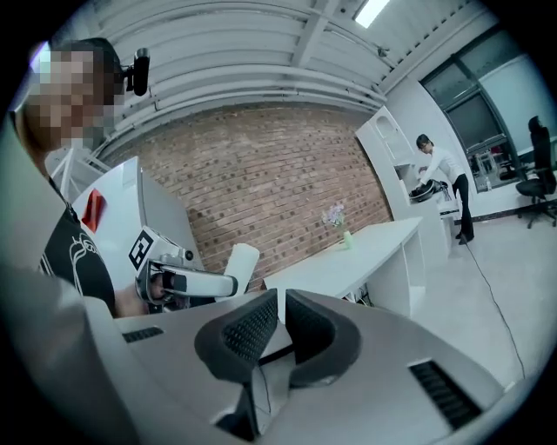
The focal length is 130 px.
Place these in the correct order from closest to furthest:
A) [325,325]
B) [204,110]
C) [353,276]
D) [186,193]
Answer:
[325,325], [353,276], [186,193], [204,110]

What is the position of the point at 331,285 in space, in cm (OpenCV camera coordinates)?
(23.5, 29.5, 54.8)

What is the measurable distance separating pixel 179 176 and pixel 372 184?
216.8 centimetres

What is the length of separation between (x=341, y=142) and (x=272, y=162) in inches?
40.46

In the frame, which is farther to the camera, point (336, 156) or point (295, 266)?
point (336, 156)

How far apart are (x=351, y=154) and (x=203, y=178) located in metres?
1.716

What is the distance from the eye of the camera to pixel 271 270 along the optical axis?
1.034m

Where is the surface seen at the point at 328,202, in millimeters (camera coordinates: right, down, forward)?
(483, -186, 1259)

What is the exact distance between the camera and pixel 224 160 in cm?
105.9

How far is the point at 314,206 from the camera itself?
1.212 metres

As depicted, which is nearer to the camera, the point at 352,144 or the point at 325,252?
the point at 325,252

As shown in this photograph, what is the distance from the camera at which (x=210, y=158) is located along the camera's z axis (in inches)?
40.53

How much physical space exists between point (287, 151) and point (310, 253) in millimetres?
1010

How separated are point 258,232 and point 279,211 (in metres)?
0.252

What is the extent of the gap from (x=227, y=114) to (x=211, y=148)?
49.7 centimetres

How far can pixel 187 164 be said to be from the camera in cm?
97.1

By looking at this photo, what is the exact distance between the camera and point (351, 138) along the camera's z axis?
1.532 metres

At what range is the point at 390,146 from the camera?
3.810 ft

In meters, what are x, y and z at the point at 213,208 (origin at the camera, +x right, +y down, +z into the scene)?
(-0.533, -0.108, 0.987)

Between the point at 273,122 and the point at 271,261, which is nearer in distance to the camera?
the point at 271,261

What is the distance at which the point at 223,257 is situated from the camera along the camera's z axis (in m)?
0.955

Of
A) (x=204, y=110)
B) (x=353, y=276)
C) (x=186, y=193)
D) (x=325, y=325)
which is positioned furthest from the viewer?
(x=204, y=110)

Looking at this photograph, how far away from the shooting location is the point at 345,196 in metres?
1.331
